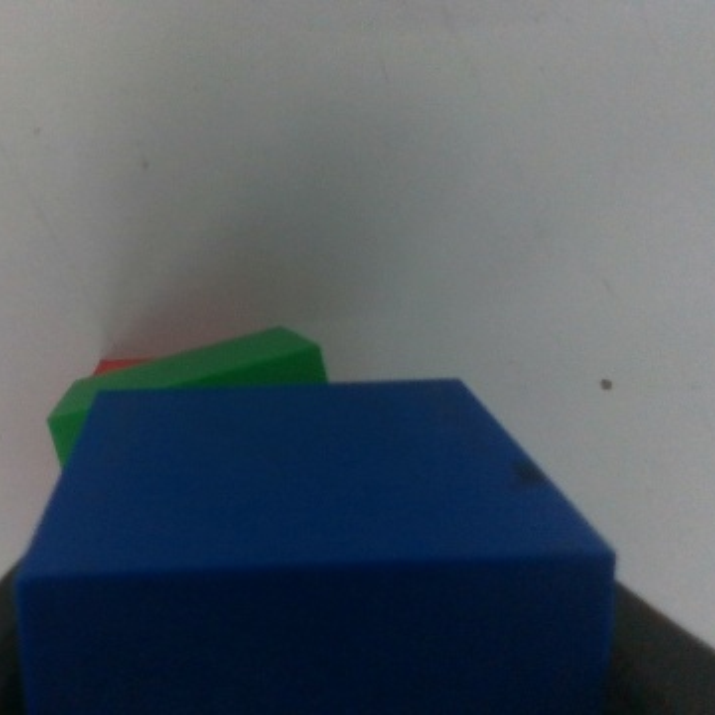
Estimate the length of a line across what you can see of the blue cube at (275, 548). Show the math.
True span ≈ 6.1 cm
Edge pixels: (28, 550), (606, 546)
Apparent span = √((606 − 28)² + (550 − 546)²) = 578 px
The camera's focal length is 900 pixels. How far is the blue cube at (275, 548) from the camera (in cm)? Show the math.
Depth = focal length × true span ÷ apparent span = 900 × 6.1 ÷ 578 = 9.5 cm
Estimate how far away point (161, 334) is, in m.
0.256
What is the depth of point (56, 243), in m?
0.250
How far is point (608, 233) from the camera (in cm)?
27.0
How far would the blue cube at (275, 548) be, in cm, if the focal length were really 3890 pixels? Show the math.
Depth = focal length × true span ÷ apparent span = 3890 × 6.1 ÷ 578 = 41.1 cm
